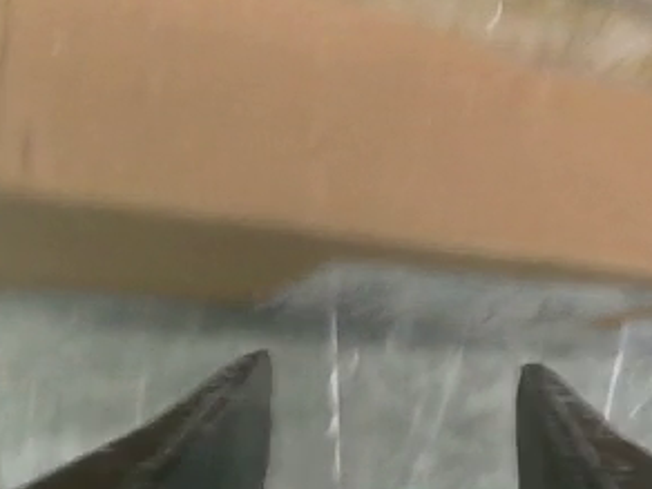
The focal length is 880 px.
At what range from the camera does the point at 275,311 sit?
0.305 m

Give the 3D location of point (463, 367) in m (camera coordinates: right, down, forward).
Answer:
(0.053, 0.047, 0.331)

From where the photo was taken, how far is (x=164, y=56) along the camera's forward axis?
0.192 m

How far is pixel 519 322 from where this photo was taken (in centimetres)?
33.7

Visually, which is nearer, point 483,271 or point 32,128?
point 32,128

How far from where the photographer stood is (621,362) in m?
0.364

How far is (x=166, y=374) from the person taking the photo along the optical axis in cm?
28.5

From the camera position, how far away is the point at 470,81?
0.225 metres

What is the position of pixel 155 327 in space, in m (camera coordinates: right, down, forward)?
(-0.054, 0.027, 0.287)

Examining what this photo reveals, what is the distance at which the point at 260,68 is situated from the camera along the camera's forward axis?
0.660 feet

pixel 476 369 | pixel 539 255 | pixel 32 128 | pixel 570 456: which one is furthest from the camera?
pixel 476 369

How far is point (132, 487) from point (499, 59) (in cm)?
17.2

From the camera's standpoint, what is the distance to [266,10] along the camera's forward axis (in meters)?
0.204

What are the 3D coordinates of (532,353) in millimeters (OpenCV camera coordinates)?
(84, 44, 346)

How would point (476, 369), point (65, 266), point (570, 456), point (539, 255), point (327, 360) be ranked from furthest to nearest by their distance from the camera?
point (476, 369), point (327, 360), point (65, 266), point (539, 255), point (570, 456)

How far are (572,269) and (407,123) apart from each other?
63 mm

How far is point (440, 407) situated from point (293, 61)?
0.166m

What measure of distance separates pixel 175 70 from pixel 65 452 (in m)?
0.133

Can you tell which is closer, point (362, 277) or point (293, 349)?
point (362, 277)

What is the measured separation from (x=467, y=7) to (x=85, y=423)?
0.544 feet

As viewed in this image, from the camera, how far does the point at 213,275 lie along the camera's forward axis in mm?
253

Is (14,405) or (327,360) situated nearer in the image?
(14,405)

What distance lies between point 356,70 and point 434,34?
0.026 m
